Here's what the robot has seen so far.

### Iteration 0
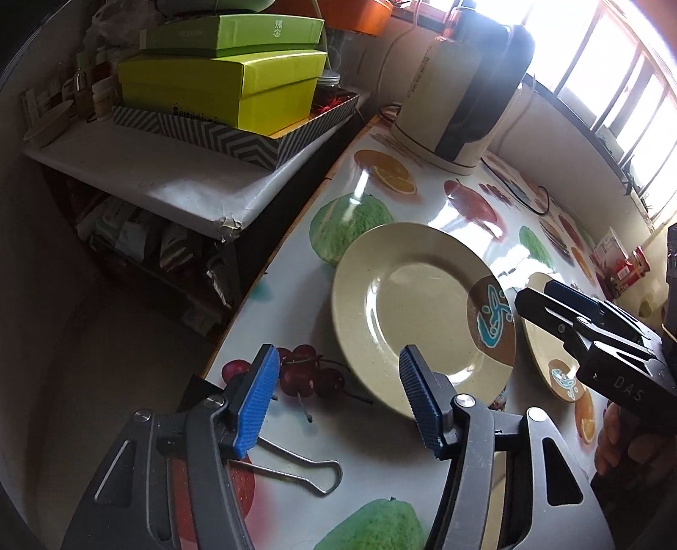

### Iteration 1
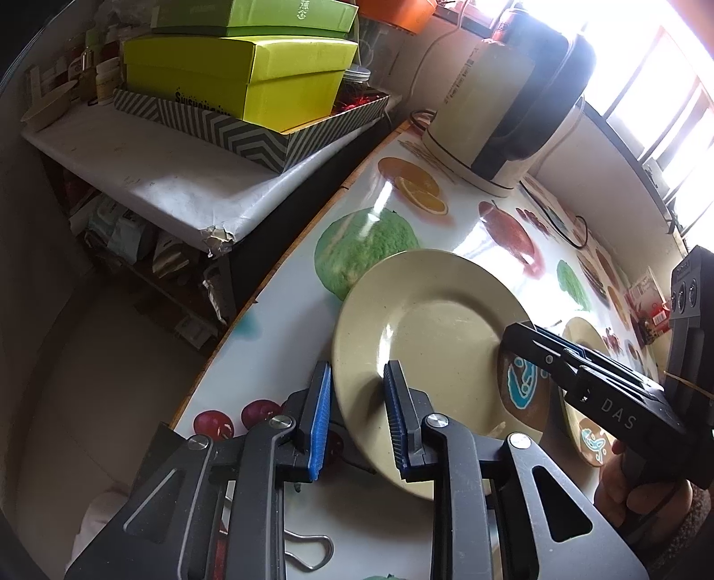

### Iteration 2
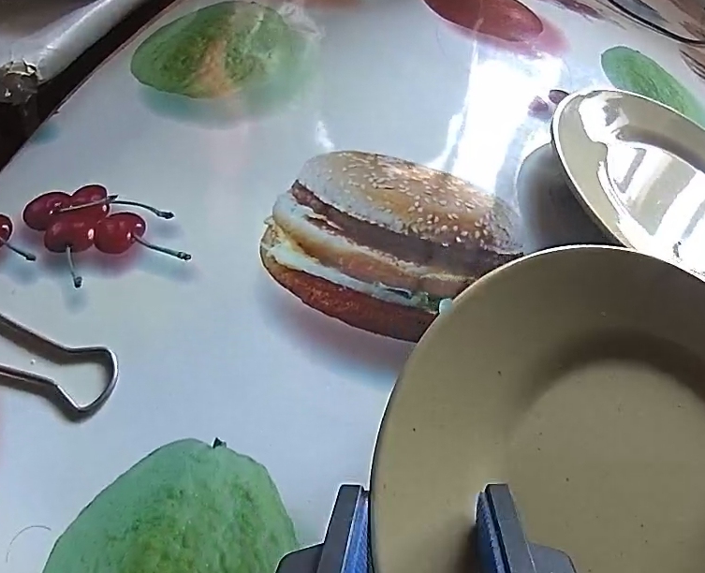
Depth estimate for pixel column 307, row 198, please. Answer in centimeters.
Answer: 20.8 centimeters
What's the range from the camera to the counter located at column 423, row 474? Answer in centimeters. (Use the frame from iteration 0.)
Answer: 12.3 centimeters
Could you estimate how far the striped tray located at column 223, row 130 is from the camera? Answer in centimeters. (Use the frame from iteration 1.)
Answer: 17.6 centimeters
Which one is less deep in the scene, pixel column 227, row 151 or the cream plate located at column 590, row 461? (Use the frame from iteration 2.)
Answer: the cream plate located at column 590, row 461
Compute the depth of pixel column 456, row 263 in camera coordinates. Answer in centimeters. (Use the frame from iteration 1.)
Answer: 16.5 centimeters
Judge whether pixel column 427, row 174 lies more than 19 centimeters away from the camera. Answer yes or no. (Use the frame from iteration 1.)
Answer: yes
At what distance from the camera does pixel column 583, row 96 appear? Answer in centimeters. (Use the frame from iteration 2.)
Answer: 25.7 centimeters
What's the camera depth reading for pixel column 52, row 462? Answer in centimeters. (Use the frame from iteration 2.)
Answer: 13.8 centimeters
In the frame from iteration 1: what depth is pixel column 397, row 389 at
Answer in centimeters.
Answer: 9.8 centimeters
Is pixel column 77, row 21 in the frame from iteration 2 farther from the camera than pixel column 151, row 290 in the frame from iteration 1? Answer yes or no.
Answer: no
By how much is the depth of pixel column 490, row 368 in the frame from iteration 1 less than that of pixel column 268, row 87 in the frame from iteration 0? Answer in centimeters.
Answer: 4.0 centimeters
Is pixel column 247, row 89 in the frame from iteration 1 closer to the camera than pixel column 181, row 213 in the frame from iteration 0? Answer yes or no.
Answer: yes
